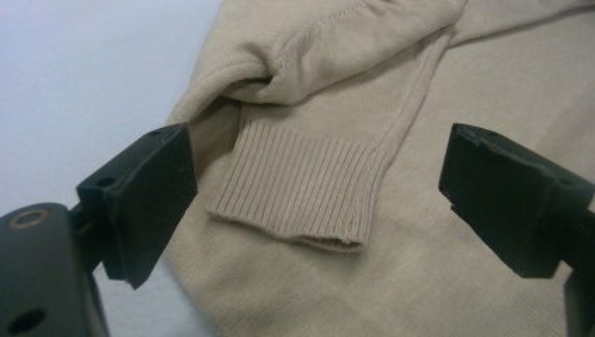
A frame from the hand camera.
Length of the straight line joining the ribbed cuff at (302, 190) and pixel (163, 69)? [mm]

139 millimetres

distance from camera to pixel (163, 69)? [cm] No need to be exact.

22 centimetres, roughly.

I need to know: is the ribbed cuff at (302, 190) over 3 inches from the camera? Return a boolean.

True

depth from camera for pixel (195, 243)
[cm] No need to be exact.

Depth: 15 centimetres.

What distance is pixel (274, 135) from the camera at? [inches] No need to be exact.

It's roughly 7 inches from the lens.

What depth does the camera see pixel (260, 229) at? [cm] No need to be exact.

About 15 centimetres.

